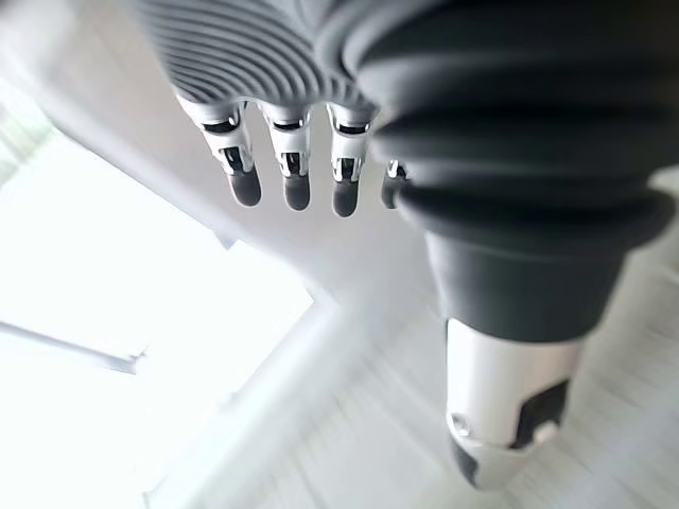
From the camera, how far is the point at column 236, row 139? (in mm) Answer: 140 mm
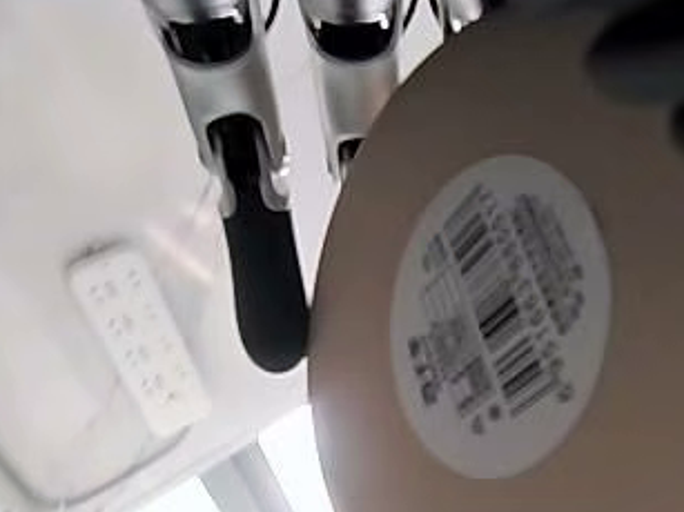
From the camera, how far is the point at column 333, row 248? (in mm) Answer: 117 mm
